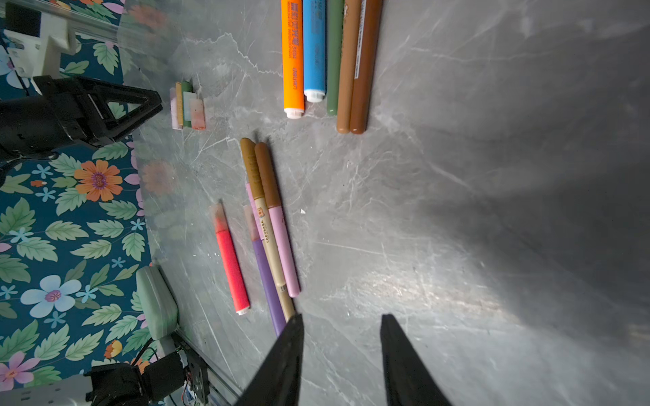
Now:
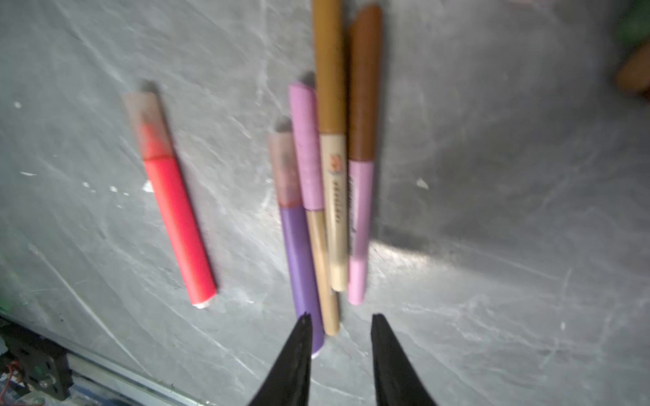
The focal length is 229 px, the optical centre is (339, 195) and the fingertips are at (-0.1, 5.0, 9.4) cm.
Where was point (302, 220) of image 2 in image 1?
[261, 246]
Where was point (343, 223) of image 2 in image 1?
[271, 242]
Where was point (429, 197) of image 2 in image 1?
[307, 218]
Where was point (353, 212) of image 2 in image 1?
[275, 235]
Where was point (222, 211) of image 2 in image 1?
[245, 254]
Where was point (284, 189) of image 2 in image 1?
[252, 231]
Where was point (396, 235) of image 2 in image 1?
[303, 245]
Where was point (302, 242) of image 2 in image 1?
[264, 260]
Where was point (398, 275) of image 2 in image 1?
[311, 273]
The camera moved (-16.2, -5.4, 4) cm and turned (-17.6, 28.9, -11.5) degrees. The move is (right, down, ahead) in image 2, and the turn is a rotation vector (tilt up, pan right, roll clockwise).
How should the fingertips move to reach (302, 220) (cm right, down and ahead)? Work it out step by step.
Match in image 1: (261, 246)
Lens distortion: small
With the camera's turn undone = (261, 246) rotated by (17.6, -28.9, 11.5) degrees = (84, 141)
Parallax in x = 84 − 302 = -218 px
Pixels from centre = 84 − 339 = -255 px
Depth = (focal length × move right − pixels from centre × move ahead) / parallax = (229 × (-16.2) − (-255) × 4) / (-218) = (-3709.8 − (-1020)) / (-218) = -2689.8 / (-218) = 12.3 cm
Right of the camera = (x − centre x) × depth / focal length = (302 − 339) × 12.3 / 229 = -2.0 cm
Down from the camera = (y − centre y) × depth / focal length = (220 − 195) × 12.3 / 229 = 1.3 cm
Offset = (right, down, depth) − fingertips = (-2.0, 1.3, 12.3) − (-0.1, 5.0, 9.4) = (-1.9, -3.7, 2.9) cm
Between the fingers? no
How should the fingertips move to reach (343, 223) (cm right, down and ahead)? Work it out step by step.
Match in image 1: (271, 242)
Lens distortion: small
With the camera's turn undone = (271, 242) rotated by (17.6, -28.9, 11.5) degrees = (104, 139)
Parallax in x = 104 − 343 = -239 px
Pixels from centre = 104 − 339 = -235 px
Depth = (focal length × move right − pixels from centre × move ahead) / parallax = (229 × (-16.2) − (-235) × 4) / (-239) = (-3709.8 − (-940)) / (-239) = -2769.8 / (-239) = 11.6 cm
Right of the camera = (x − centre x) × depth / focal length = (343 − 339) × 11.6 / 229 = 0.2 cm
Down from the camera = (y − centre y) × depth / focal length = (223 − 195) × 11.6 / 229 = 1.4 cm
Offset = (right, down, depth) − fingertips = (0.2, 1.4, 11.6) − (-0.1, 5.0, 9.4) = (0.3, -3.6, 2.2) cm
Between the fingers? no
